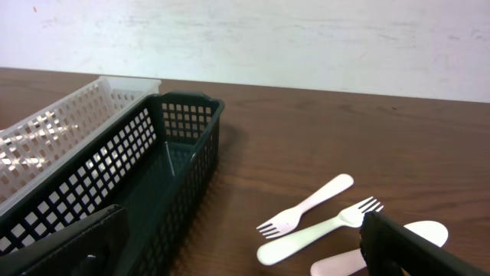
Along the tool axis, the black basket at pixel (142, 169) sits beyond the tool tip by 24 centimetres.
From the end effector fingertips to the white basket at pixel (43, 140) it is 37 centimetres.
The side of the gripper that the black basket at pixel (142, 169) is on is the left.
